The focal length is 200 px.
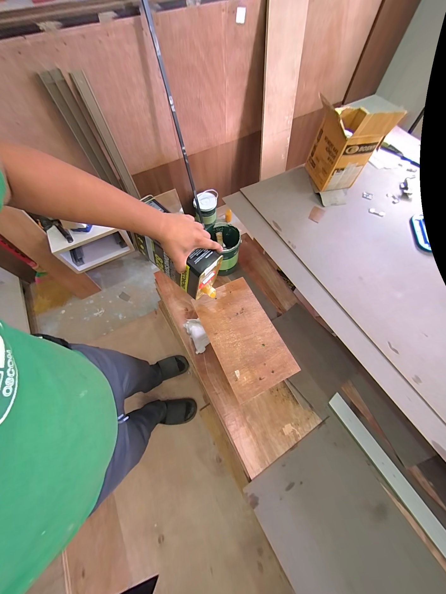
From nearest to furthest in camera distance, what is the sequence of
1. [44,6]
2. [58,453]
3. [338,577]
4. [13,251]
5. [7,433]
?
[7,433], [58,453], [338,577], [44,6], [13,251]

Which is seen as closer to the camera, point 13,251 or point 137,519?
point 137,519

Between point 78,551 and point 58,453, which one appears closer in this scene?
point 58,453

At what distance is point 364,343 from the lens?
701 mm

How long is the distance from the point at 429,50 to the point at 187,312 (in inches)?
87.52

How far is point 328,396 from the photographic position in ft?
2.702

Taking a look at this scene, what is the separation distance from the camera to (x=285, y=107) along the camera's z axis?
123.0 centimetres

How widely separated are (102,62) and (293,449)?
175.7cm

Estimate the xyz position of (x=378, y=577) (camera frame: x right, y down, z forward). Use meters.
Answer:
(0.492, 0.888, 0.647)

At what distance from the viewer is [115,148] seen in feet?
3.672

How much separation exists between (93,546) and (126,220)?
116.1 cm

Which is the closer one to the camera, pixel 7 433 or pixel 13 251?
pixel 7 433

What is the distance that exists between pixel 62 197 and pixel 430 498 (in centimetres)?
135.7

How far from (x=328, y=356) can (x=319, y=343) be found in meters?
0.062

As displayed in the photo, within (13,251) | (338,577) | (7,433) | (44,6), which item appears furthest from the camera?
(13,251)

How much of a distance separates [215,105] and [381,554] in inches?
81.06

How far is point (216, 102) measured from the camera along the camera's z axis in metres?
1.138

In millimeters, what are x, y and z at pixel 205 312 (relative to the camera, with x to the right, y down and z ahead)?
(-55, 50, 659)

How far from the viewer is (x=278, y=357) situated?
60.0cm

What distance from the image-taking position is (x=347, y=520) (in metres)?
0.686

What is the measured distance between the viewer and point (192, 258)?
0.473 metres

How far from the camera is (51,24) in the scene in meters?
0.768

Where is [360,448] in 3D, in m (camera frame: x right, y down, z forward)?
(0.510, 0.562, 0.756)
